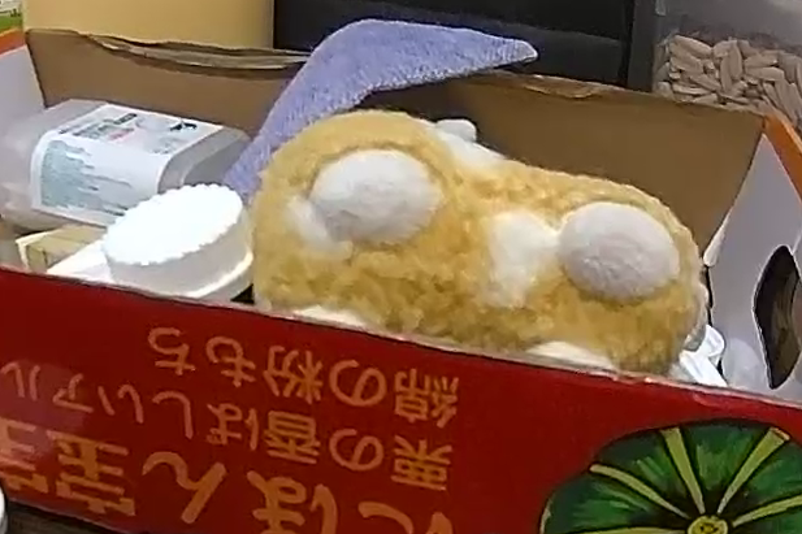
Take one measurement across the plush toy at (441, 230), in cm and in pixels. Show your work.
Actual size: about 9.5 cm
Endpoints: (256, 195), (701, 280)
Apparent size = sqrt((701 - 256)^2 + (280 - 195)^2) = 453 px
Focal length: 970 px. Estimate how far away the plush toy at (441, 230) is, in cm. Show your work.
Distance = focal length * actual size / apparent size = 970 * 9.5 / 453 = 20.3 cm
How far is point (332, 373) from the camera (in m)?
0.172
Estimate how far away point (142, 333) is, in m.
0.180
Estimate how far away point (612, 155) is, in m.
0.362
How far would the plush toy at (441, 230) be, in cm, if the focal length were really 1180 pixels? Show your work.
Distance = focal length * actual size / apparent size = 1180 * 9.5 / 453 = 24.7 cm
